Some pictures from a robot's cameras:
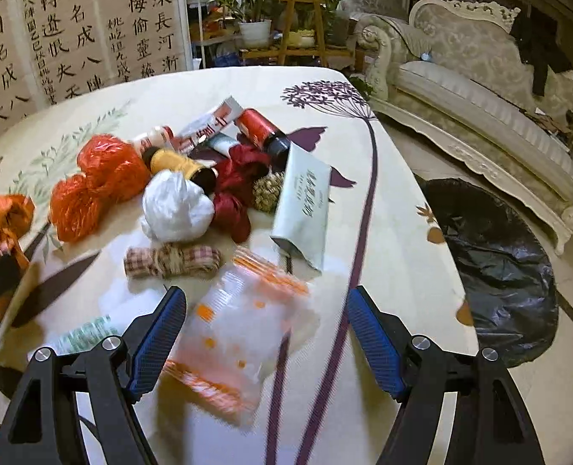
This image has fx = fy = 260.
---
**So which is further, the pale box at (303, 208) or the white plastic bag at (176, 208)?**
The pale box is farther.

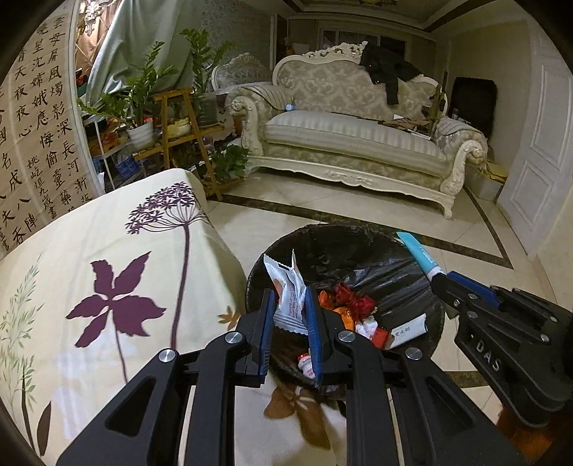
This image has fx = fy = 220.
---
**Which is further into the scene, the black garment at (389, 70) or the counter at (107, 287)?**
The black garment is more distant.

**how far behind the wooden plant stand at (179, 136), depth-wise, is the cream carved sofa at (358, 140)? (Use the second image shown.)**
217 millimetres, approximately.

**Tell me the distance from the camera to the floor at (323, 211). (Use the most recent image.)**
Maybe 1335 millimetres.

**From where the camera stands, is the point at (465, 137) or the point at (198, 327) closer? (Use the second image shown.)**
The point at (198, 327).

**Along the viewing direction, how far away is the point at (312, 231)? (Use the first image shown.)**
Estimated at 143 millimetres.

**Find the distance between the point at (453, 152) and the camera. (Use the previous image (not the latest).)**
About 1238 millimetres from the camera.

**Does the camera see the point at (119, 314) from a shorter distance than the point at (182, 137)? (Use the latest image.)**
Yes.

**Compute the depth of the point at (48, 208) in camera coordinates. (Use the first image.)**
It's about 158 millimetres away.

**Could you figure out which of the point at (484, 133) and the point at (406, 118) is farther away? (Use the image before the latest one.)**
The point at (406, 118) is more distant.

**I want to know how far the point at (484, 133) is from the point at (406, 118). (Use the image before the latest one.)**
About 496 millimetres apart.

